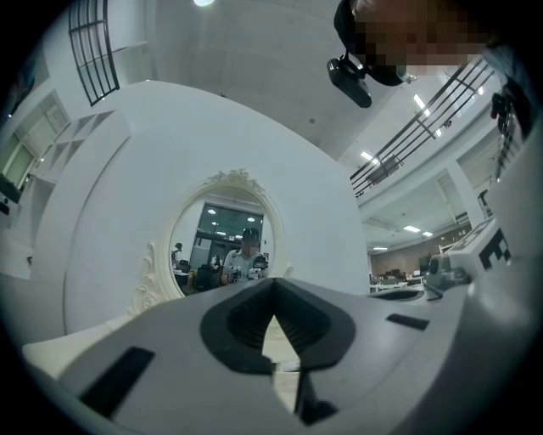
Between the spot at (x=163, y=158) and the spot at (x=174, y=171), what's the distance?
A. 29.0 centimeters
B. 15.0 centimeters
B
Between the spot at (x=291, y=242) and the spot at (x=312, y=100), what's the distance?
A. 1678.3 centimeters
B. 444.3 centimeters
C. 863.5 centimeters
B
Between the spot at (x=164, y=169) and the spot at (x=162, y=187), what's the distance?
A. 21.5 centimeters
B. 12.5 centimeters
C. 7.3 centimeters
B
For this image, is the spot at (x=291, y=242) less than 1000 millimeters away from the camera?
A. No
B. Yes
B
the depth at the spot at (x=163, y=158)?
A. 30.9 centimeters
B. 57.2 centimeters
B
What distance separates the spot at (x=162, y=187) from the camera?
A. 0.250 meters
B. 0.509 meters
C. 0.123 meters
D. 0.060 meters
B
